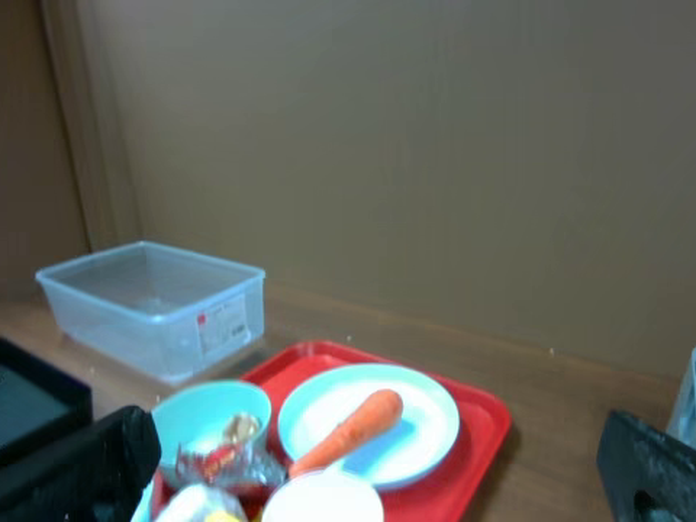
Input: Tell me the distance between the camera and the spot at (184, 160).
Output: 91.7 centimetres.
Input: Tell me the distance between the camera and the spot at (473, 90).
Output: 57.7 centimetres.
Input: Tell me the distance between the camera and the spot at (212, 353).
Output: 61.5 centimetres.
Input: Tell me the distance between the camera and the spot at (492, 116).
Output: 57.4 centimetres.
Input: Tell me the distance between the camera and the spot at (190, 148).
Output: 89.8 centimetres.
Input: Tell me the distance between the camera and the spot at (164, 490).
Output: 38.4 centimetres.
